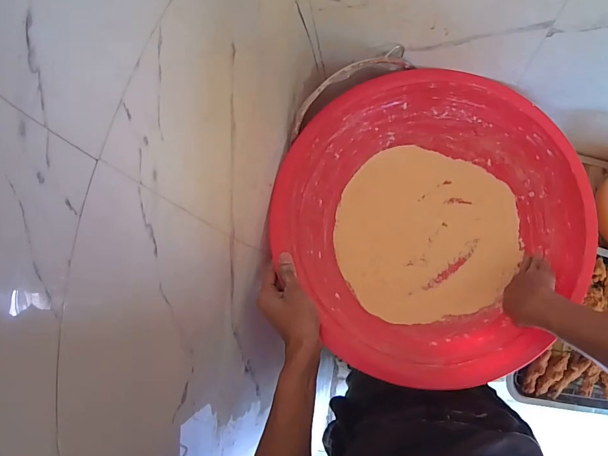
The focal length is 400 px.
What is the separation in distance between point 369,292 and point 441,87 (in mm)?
343

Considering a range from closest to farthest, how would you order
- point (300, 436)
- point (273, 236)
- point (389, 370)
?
point (300, 436), point (389, 370), point (273, 236)

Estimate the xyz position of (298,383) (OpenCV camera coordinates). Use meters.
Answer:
(-0.013, 0.179, 0.439)

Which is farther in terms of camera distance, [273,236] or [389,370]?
[273,236]

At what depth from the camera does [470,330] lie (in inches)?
22.06

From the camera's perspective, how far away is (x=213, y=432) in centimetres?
43.4

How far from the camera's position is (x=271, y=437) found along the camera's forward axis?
424mm

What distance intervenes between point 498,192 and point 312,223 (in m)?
0.32

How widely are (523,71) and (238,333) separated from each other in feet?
1.72

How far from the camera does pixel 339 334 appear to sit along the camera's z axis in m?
0.51

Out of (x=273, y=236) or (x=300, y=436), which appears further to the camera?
(x=273, y=236)

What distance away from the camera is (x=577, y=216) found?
0.46 metres

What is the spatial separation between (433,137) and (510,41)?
240mm

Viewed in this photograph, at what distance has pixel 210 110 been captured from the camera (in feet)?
1.12

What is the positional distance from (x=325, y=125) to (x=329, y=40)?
4.93 inches

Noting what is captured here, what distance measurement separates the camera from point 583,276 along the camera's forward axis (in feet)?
1.41

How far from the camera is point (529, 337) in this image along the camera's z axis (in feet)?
1.55

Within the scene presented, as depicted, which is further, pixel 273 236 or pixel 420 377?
pixel 273 236

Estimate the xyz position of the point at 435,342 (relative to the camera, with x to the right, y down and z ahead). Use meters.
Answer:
(0.196, 0.177, 0.568)

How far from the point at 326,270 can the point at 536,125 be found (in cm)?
38.3

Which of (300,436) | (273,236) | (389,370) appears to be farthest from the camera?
(273,236)

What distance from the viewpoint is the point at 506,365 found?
0.44 meters

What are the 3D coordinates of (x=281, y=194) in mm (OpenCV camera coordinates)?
(-31, -44, 537)
